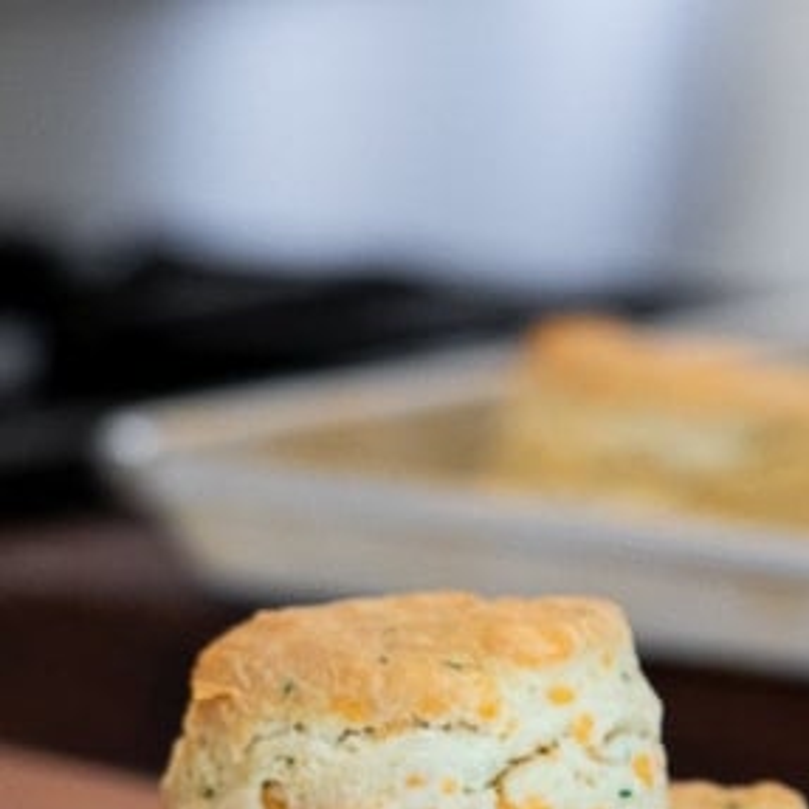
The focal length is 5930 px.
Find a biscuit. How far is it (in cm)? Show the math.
Location: (424, 723)
Opposite edges: (181, 734), (661, 717)
Size in the image = √((661 − 181)² + (734 − 717)²) = 480 px
Real size ≈ 6.4 cm
Depth = focal length × real size / size in the image = 5930 × 6.4 / 480 = 79.1 cm
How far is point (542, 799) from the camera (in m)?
0.792
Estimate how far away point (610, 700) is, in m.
0.801
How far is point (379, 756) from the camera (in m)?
0.784
